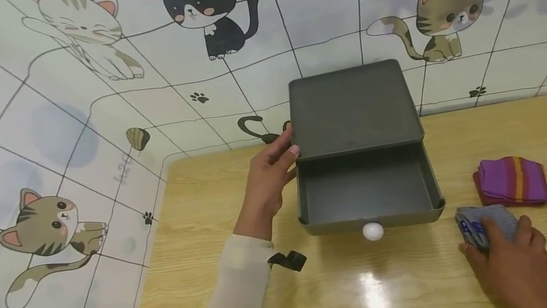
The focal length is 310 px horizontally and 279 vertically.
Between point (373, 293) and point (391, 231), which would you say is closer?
point (373, 293)

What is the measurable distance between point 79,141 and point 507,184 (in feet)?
2.526

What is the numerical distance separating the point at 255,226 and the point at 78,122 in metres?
0.398

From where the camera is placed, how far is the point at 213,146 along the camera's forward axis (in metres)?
0.813

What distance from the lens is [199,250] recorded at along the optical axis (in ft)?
2.193

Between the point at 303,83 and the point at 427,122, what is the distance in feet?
1.153

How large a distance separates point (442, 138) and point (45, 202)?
764mm

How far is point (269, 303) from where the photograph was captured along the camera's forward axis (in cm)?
56.5

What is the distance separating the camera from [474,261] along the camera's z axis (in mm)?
476

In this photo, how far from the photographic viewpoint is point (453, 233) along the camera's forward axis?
0.539m

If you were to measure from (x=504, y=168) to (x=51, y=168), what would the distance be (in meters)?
0.780

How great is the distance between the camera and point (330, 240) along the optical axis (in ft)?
1.976

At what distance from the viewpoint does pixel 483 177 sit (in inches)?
21.84

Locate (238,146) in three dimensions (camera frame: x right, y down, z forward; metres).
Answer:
(-0.087, -0.021, 0.808)

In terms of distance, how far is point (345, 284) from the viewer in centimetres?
54.0

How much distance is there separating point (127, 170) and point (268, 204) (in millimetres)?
389

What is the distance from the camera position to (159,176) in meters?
0.793

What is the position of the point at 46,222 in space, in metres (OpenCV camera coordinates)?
(-0.346, 0.117, 0.494)

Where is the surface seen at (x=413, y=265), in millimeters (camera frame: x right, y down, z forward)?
(247, 219, 524)
